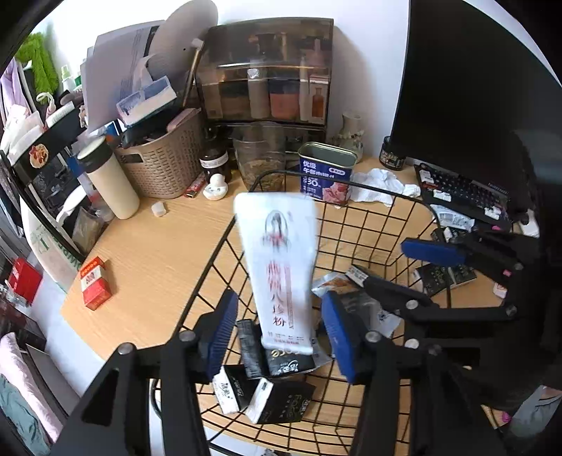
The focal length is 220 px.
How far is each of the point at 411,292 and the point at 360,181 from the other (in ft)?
0.994

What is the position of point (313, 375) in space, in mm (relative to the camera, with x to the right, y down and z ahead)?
(40, 157, 209)

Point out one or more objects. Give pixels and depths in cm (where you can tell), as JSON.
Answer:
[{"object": "glass jar", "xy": [260, 154]}, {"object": "cream flask", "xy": [111, 179], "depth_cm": 30.2}, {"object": "blue luncheon meat tin", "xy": [325, 175]}, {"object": "black wire basket", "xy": [365, 225]}, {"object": "red carton", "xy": [94, 282]}, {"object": "woven basket", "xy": [165, 161], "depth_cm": 32.8}]

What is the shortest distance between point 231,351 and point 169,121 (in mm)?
387

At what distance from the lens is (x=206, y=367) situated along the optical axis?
6.6 centimetres

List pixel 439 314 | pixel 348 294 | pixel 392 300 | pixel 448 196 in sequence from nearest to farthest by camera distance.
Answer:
pixel 439 314 < pixel 392 300 < pixel 348 294 < pixel 448 196

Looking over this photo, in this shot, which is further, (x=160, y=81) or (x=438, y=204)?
(x=438, y=204)

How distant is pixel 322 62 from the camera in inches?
9.68

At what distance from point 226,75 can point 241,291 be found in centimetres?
35.3

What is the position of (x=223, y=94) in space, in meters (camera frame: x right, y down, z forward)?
(-0.099, -0.258, 0.316)

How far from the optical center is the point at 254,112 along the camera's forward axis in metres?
0.335

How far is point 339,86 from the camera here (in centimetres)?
37.2

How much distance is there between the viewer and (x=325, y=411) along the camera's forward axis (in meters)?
0.180

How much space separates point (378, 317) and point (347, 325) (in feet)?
0.485

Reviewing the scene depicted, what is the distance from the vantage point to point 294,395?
167 millimetres

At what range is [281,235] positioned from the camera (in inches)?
4.63

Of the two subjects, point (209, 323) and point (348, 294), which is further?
point (348, 294)

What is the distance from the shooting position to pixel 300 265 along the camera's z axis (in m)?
0.117
